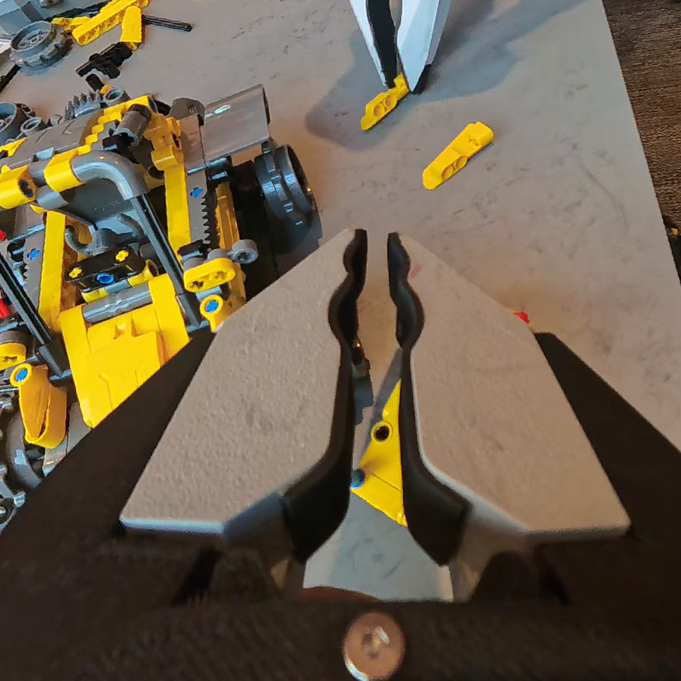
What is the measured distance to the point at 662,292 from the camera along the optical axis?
178mm

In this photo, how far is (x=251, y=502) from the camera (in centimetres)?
7.1

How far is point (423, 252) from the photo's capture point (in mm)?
117

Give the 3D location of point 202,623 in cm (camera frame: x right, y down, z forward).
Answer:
(-1.3, 2.7, 5.6)

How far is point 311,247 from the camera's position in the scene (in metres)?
0.230

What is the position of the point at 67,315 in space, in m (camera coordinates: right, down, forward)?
(-0.088, -0.010, 0.177)

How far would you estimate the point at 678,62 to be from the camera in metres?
0.993

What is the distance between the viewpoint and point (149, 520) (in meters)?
0.070

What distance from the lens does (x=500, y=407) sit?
8.0cm

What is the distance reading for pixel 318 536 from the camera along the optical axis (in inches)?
3.10

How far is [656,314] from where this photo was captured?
0.577 feet
